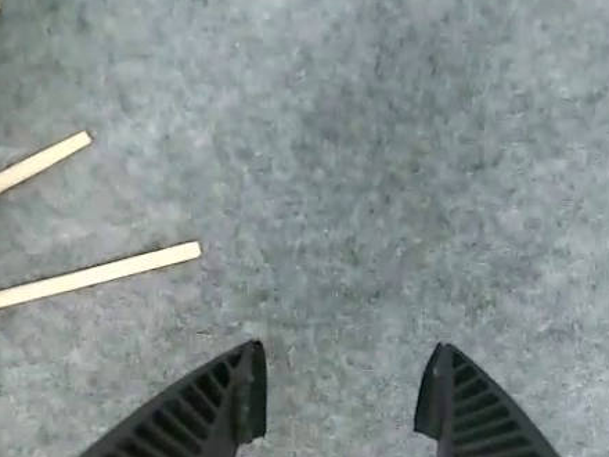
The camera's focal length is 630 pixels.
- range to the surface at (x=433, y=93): 20.6 centimeters
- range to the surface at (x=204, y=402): 11.3 centimeters
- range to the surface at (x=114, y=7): 20.7 centimeters
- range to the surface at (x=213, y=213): 20.7 centimeters
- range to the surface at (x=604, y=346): 20.3 centimeters
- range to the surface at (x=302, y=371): 20.6 centimeters
